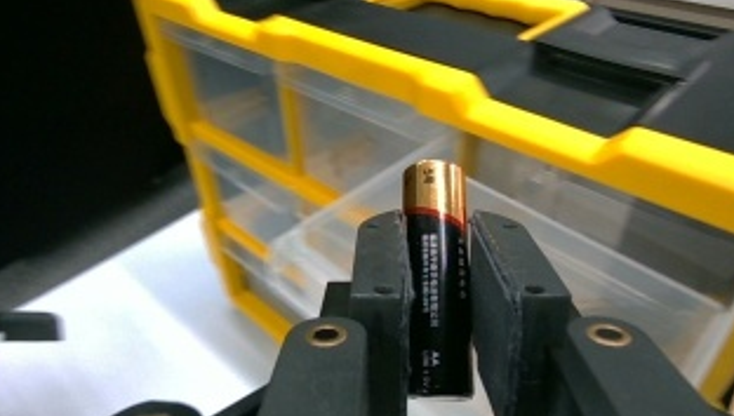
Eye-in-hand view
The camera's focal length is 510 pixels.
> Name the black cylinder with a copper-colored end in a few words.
an AA battery
> I'd like the distance from the camera to the AA battery seen at (x=434, y=278). A rough figure will do. Use a full sentence.
The distance between the lens and the AA battery seen at (x=434, y=278) is 109 mm.
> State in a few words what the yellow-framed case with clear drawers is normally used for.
storing and organizing small items
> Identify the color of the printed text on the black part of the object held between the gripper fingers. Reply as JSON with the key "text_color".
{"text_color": "white"}
> Given the point at (x=151, y=121) and the point at (x=302, y=81), return the one closer to the camera. Use a full sentence.
Between the point at (x=151, y=121) and the point at (x=302, y=81), the one more in the foreground is the point at (x=302, y=81).
